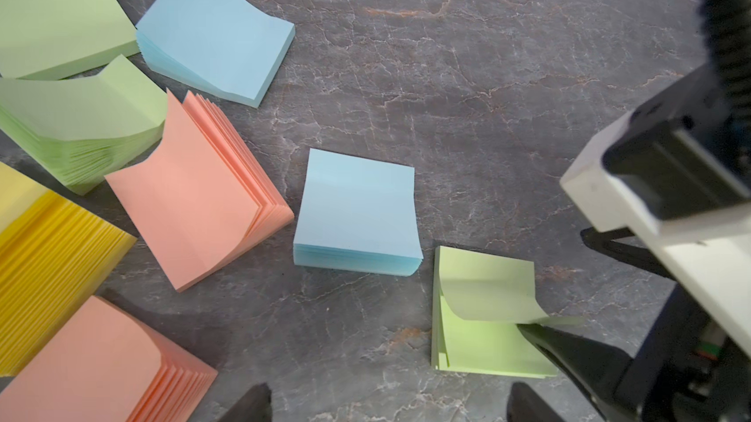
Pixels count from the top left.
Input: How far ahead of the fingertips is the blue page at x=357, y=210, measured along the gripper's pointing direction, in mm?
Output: 115 mm
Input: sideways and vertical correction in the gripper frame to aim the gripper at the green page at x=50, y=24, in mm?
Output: left: 211 mm, up: 113 mm
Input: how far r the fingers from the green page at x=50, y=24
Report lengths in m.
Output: 0.290 m
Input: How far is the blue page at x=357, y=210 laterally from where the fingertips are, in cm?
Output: left: 1.6 cm
